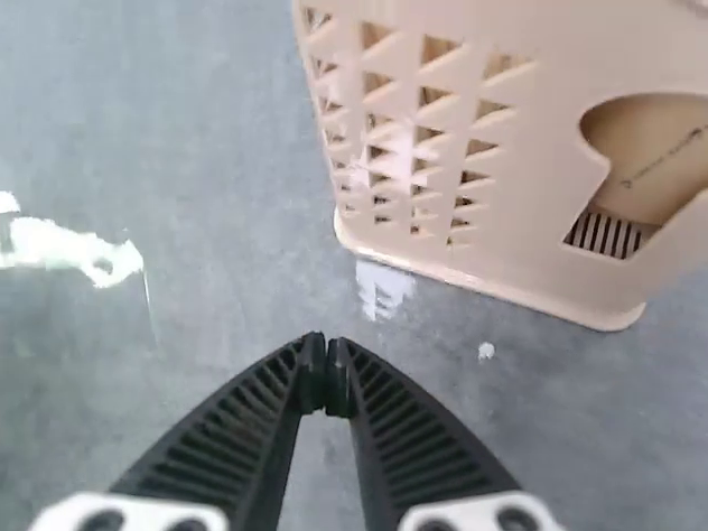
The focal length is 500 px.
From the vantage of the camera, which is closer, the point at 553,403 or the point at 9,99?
the point at 553,403

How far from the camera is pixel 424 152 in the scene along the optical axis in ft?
0.510

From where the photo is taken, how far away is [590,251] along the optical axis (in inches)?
6.67

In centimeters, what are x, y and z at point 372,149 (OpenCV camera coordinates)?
(0.6, -3.8, 16.6)

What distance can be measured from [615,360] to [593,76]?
13.8 cm

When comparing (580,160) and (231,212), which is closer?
(580,160)

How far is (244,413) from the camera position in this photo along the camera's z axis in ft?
0.321

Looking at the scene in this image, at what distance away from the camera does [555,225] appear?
16.3 centimetres

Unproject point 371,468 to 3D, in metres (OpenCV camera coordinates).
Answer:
(0.003, 0.036, 0.088)

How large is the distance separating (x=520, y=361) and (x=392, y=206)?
0.085 metres

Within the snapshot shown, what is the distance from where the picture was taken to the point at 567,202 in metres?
0.150

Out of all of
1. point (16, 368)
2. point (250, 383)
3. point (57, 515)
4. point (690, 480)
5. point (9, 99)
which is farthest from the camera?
point (9, 99)

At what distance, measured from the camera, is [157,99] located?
29.3 centimetres

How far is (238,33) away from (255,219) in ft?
0.429

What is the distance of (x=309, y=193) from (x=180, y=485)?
0.189 meters

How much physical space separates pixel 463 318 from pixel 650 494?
9.4cm

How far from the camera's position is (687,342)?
205mm

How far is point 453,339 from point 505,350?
0.073 ft

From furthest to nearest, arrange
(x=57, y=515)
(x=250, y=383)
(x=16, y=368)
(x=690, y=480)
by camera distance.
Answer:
1. (x=16, y=368)
2. (x=690, y=480)
3. (x=250, y=383)
4. (x=57, y=515)

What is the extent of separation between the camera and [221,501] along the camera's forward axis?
0.080 meters

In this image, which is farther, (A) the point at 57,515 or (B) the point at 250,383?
(B) the point at 250,383

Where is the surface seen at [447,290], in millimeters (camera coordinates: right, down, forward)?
(42, 11, 227)

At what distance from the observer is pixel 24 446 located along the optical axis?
22.0 centimetres
